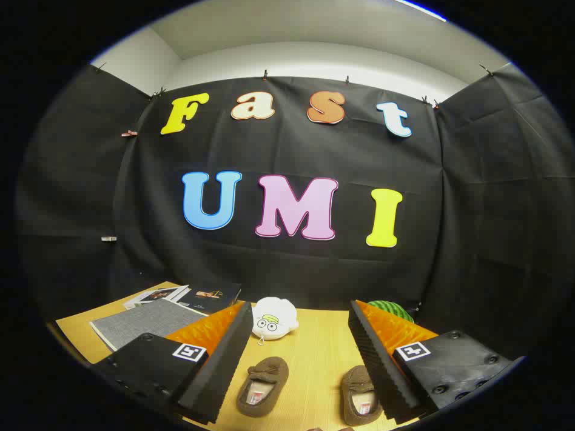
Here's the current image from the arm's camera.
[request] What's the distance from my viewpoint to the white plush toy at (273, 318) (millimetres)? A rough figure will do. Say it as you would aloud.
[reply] five hundred twenty-six millimetres
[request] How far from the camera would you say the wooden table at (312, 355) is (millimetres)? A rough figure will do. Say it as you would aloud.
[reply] four hundred thirty millimetres
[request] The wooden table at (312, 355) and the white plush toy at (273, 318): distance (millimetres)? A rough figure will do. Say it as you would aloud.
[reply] one hundred seventy-seven millimetres
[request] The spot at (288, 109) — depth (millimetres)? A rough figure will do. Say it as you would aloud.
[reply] nine hundred millimetres
